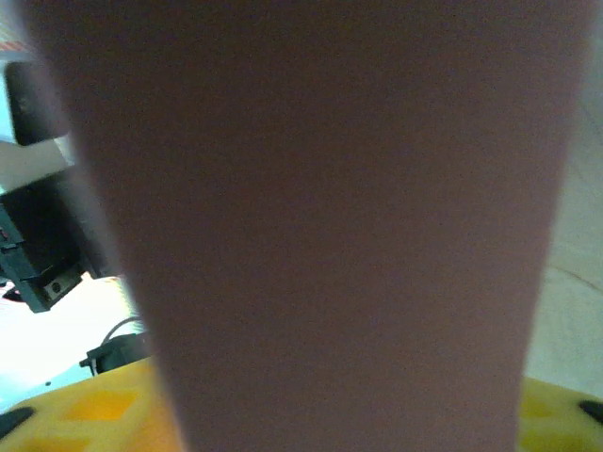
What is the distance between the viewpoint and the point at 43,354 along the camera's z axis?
0.73 m

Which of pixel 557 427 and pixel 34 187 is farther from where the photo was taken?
pixel 34 187

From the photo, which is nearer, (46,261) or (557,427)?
(557,427)

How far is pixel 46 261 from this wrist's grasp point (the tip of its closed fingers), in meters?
0.17

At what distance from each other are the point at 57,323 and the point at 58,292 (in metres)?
0.65

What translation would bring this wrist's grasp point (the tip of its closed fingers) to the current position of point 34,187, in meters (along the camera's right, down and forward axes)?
(-0.137, -0.055, 0.096)

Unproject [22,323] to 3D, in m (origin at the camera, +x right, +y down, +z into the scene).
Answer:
(-0.537, 0.188, 0.716)

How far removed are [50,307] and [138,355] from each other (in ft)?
0.94

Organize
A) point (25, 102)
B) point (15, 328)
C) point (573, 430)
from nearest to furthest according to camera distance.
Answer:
1. point (573, 430)
2. point (25, 102)
3. point (15, 328)

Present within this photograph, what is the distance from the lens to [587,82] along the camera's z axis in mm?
70

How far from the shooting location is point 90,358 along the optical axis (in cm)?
44.1

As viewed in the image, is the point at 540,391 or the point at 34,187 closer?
the point at 540,391

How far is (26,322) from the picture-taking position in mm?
718

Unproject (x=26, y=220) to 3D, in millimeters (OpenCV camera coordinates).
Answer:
(-139, -3, 189)

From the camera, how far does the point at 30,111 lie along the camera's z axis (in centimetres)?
19.1

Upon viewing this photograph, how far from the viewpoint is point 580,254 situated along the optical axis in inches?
3.25

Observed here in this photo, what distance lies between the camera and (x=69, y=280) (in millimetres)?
214

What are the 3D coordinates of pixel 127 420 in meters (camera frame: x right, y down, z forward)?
(-0.028, 0.032, 0.061)

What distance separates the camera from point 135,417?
61mm

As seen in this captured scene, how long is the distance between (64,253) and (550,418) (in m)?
0.23

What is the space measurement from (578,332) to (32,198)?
233 mm

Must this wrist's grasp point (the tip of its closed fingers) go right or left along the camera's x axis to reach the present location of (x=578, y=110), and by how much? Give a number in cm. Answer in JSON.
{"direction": "right", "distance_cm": 5.5}

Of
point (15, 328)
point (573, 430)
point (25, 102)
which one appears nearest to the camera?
point (573, 430)

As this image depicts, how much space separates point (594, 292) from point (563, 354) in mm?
21

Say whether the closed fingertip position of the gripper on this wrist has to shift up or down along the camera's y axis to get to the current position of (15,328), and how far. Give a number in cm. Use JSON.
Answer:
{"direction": "down", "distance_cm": 16.1}

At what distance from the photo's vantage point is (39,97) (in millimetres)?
194

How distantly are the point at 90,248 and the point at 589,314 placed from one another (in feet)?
0.74
